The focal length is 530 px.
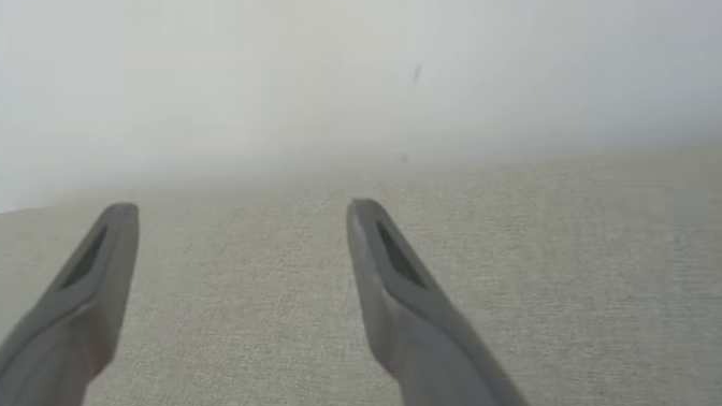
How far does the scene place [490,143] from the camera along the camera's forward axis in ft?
1.757

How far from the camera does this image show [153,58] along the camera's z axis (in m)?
0.528

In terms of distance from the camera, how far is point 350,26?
48.1 centimetres

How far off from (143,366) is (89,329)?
27.1 centimetres

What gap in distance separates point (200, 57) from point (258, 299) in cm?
29.7

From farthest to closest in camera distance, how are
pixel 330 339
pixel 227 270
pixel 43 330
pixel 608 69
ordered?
pixel 608 69, pixel 227 270, pixel 330 339, pixel 43 330

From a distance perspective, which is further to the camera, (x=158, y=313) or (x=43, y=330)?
(x=158, y=313)

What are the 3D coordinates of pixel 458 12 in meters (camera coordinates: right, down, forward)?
(0.078, -0.159, 0.461)

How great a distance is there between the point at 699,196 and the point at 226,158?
0.440m

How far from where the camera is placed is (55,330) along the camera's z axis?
0.070m

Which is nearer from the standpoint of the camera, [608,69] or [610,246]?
[610,246]

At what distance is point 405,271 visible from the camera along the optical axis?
0.093 m

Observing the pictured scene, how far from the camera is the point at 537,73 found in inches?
19.12

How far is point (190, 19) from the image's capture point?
496 mm

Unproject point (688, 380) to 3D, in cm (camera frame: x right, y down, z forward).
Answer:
(12.8, 7.1, 23.4)

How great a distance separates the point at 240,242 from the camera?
1.296 ft

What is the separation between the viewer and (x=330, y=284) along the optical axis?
33.1 centimetres

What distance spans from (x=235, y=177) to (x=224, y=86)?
0.118 metres

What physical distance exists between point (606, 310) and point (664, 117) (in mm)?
293

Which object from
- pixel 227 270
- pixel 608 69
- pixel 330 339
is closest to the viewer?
pixel 330 339

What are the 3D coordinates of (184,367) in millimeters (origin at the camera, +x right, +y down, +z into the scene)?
(-106, 100, 305)

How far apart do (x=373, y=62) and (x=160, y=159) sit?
0.289m

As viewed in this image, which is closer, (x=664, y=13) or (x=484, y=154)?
(x=664, y=13)
